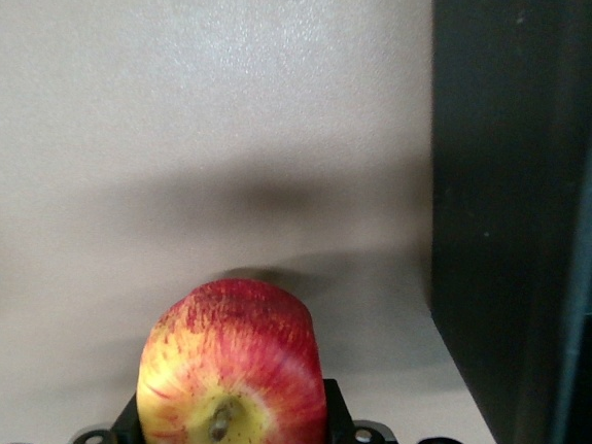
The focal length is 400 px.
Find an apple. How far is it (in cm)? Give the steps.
Position in the image: (232, 403)
Edges: (137, 384), (322, 384)
Size in the image = 322 - 137 = 185 px
Actual size ≈ 6.0 cm
Depth = focal length · actual size / size in the image = 400 · 6.0 / 185 = 13.0 cm
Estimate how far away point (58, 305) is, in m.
0.194
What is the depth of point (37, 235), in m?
0.182
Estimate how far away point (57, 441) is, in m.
0.224
